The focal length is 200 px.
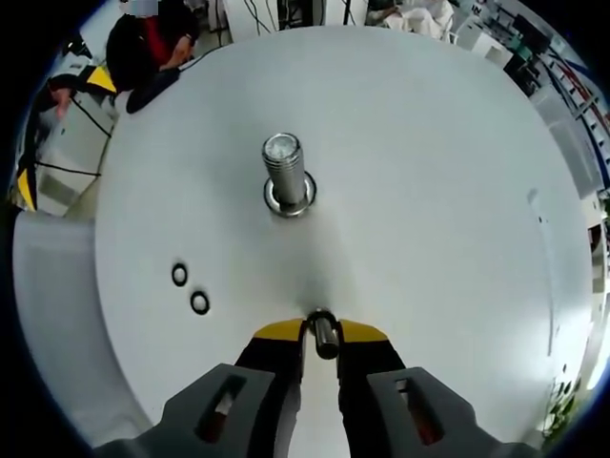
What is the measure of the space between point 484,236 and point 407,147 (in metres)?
0.118

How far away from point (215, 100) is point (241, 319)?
0.236m

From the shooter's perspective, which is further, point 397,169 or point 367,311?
point 397,169

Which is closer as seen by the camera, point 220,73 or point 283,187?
point 283,187

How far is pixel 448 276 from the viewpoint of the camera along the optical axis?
0.456ft

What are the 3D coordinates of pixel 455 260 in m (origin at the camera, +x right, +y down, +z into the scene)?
(0.123, 0.023, 0.142)

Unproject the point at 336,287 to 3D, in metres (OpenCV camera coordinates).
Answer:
(0.018, 0.038, 0.138)

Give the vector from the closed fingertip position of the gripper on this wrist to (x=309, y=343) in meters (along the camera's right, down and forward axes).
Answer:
(-0.006, 0.016, 0.003)

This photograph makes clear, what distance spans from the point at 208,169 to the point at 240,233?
0.237 feet

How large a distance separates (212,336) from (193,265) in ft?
0.191

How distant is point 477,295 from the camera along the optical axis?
0.134 metres

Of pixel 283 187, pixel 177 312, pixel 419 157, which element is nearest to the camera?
pixel 283 187

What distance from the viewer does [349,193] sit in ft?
0.506

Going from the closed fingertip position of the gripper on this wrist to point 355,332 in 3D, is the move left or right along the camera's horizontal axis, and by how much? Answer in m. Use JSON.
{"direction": "right", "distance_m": 0.017}

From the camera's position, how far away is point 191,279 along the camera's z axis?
0.139 meters

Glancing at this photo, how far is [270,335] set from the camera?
0.274ft

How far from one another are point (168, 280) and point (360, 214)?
0.170 m

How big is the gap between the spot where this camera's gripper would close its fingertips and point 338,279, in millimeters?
36

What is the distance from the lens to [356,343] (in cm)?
8.0

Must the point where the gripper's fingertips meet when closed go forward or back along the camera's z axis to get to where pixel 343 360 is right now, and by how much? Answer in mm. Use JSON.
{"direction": "back", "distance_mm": 54}

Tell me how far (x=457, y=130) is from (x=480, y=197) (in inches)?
3.57

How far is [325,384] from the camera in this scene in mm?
122

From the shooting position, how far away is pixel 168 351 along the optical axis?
0.124 m

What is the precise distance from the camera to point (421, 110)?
7.11 inches

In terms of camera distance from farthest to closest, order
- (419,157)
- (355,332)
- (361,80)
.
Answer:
(361,80)
(419,157)
(355,332)

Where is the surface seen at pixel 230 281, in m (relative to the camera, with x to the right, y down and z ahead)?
(-0.061, 0.035, 0.139)

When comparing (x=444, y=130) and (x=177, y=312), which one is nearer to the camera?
(x=177, y=312)
